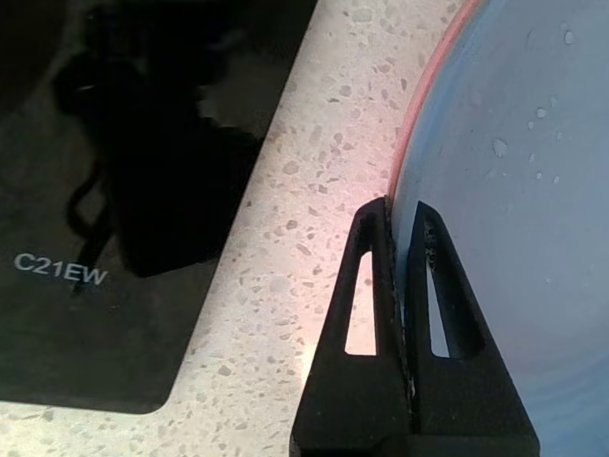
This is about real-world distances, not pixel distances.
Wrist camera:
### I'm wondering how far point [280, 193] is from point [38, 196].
A straight line from point [38, 196] to point [280, 193] would be 6.1 cm long.

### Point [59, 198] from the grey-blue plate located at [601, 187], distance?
The distance from point [59, 198] to the grey-blue plate located at [601, 187] is 17.2 cm.

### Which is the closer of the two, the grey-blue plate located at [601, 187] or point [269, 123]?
Comparing the grey-blue plate located at [601, 187] with point [269, 123], the nearer to the camera is point [269, 123].

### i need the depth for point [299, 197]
The camera is separated from point [299, 197] by 14.1 cm.

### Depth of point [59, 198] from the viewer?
Measured from the camera, point [59, 198] is 12.0 cm away.

